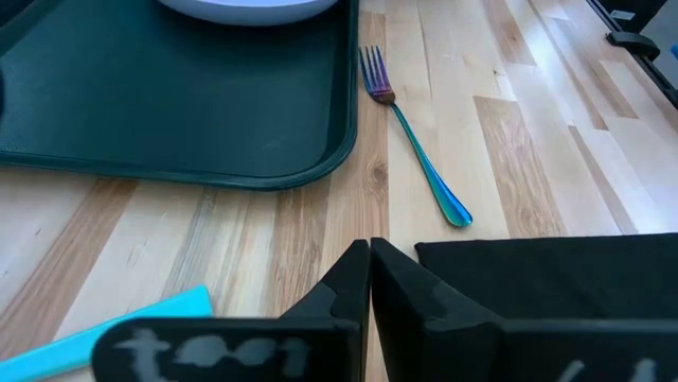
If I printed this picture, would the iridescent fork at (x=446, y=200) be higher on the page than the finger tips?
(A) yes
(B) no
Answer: (A)
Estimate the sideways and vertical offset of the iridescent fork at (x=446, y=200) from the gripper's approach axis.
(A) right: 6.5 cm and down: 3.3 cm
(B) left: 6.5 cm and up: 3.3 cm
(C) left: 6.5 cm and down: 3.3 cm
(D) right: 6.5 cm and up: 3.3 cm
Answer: (A)
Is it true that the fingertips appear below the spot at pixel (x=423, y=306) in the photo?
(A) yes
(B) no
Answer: (B)
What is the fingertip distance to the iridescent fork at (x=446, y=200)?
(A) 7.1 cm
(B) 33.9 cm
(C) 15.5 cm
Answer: (C)
